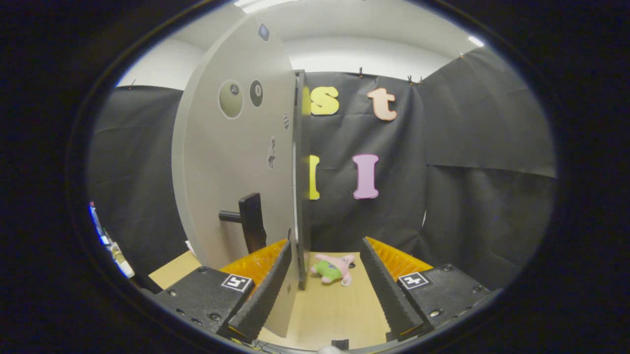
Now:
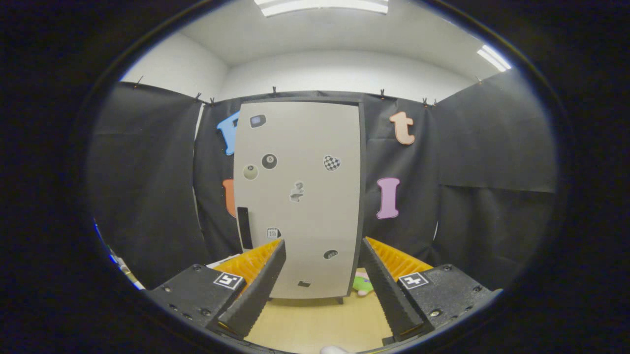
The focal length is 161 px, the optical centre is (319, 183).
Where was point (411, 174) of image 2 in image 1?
[393, 152]
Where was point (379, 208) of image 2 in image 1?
[355, 187]
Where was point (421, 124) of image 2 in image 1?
[404, 101]
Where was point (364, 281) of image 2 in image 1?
[329, 267]
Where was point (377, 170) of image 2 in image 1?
[354, 147]
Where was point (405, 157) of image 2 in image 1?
[386, 133]
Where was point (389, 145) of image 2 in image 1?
[367, 121]
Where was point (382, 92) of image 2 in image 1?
[360, 70]
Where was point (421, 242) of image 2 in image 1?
[407, 229]
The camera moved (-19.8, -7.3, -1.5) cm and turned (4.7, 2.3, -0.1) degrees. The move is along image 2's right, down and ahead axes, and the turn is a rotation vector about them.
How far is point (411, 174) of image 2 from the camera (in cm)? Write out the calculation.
In image 1: (393, 152)
Lens distortion: too large to triangulate
Estimated depth ≈ 95.5 cm
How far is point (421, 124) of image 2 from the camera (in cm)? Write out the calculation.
In image 1: (404, 101)
Lens distortion: too large to triangulate
Estimated depth ≈ 92.3 cm
